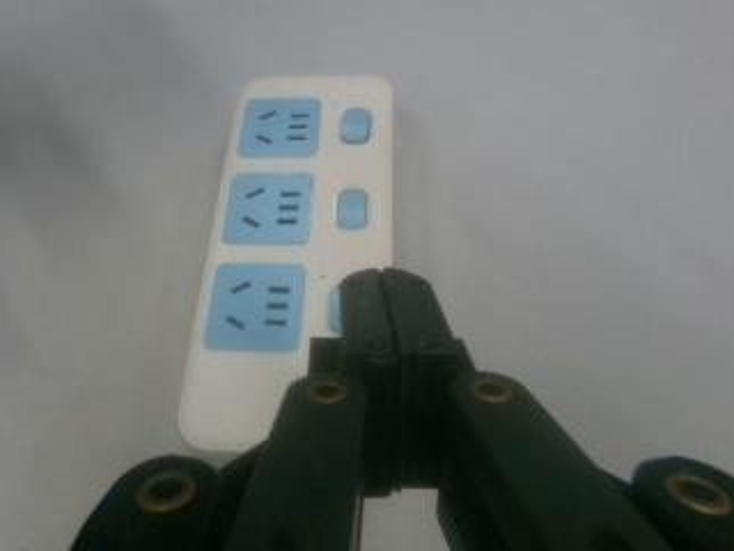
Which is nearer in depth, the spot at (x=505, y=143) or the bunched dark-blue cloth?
not in the image
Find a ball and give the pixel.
ball not visible
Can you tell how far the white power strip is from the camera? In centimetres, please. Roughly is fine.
19 cm
